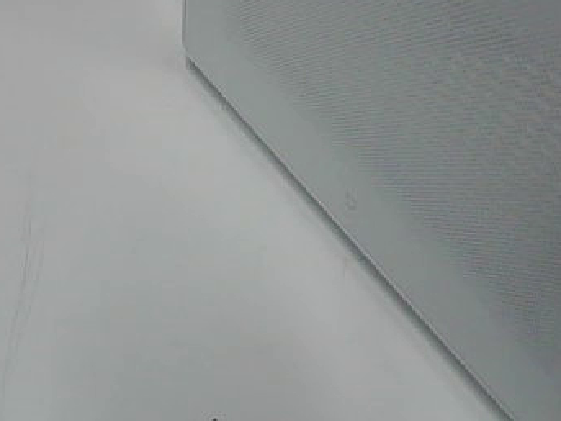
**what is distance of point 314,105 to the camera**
roughly 40.5 centimeters

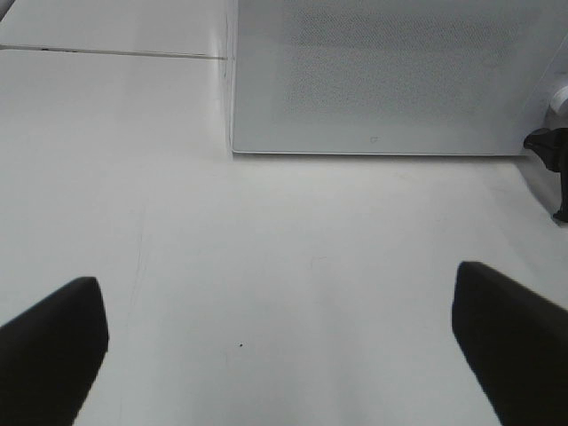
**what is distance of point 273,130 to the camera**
roughly 51.2 centimeters

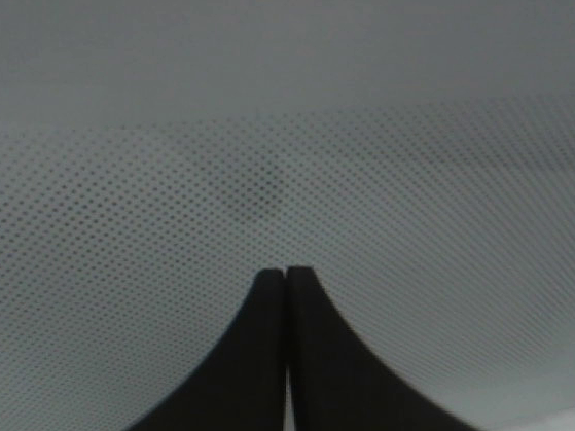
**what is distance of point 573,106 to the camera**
roughly 29.1 centimeters

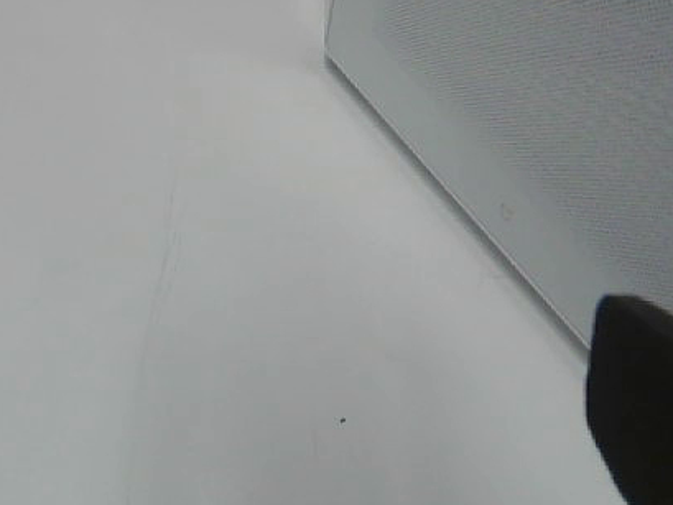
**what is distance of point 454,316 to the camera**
roughly 40.3 centimeters

